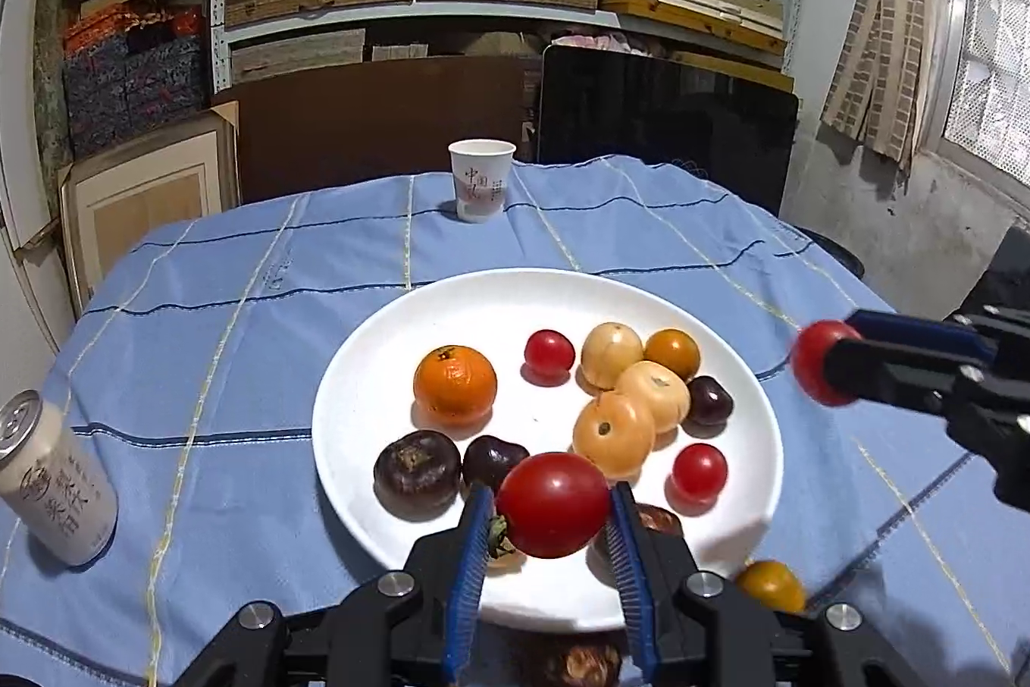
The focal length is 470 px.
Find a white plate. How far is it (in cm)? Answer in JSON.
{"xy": [489, 312], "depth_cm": 32.3}
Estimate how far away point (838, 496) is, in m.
0.24
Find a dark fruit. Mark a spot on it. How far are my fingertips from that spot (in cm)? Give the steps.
Where the fingertips would meet: at (547, 504), depth: about 13.1 cm
Dark fruit: at (712, 404), depth: about 26.0 cm
Forward = object depth - fingertip depth = 26.0 - 13.1 = 12.9 cm
Right of the fingertips: about 9.6 cm
Down from the fingertips: about -2.2 cm
Distance = sqrt(forward^2 + right^2 + down^2) = sqrt(12.9^2 + 9.6^2 + (-2.2)^2) = 16.2 cm
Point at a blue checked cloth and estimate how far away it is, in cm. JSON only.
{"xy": [190, 370], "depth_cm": 27.5}
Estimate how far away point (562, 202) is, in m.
0.55
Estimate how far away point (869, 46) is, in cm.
93.9
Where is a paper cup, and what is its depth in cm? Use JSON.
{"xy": [480, 164], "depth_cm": 44.1}
